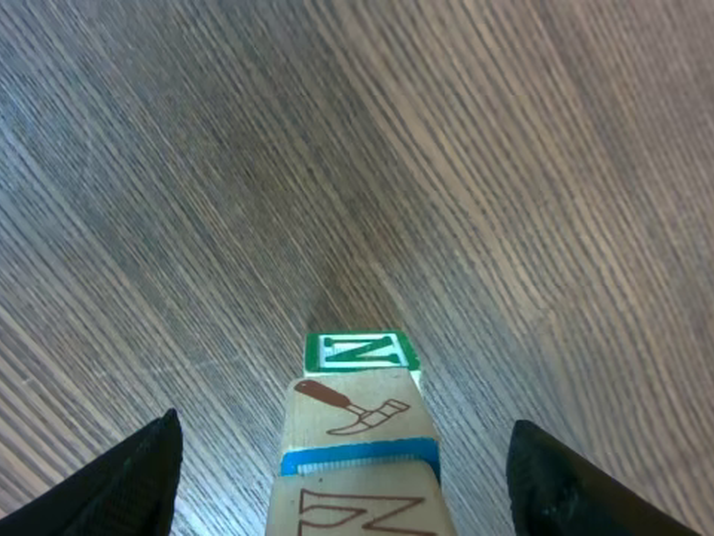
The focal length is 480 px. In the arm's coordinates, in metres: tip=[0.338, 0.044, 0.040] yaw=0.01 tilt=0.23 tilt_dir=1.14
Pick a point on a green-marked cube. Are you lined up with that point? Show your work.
Green-marked cube: pixel (341, 352)
Spot straight below the gripper: (343, 444)
Error right in the image ≈ 0.003 m
Error up in the image ≈ 0.005 m
Image right, in the arm's axes = (cos(yaw), sin(yaw)) = (cos(0.01), sin(0.01)) = (1.000, 0.010)
Image up, in the arm's axes = (-sin(yaw), cos(yaw)) = (-0.010, 1.000)
Move = error right * image right + error up * image up = 0.003 * (1.000, 0.010) + 0.005 * (-0.010, 1.000) = (0.003, 0.005) m
Target = tip + move = (0.338, 0.044) + (0.003, 0.005) = (0.341, 0.049) m
Length of the move = sqrt(0.003^2 + 0.005^2) = 0.006 m
Lined up (within 0.02 m)? 0.006 < 0.02, so yes
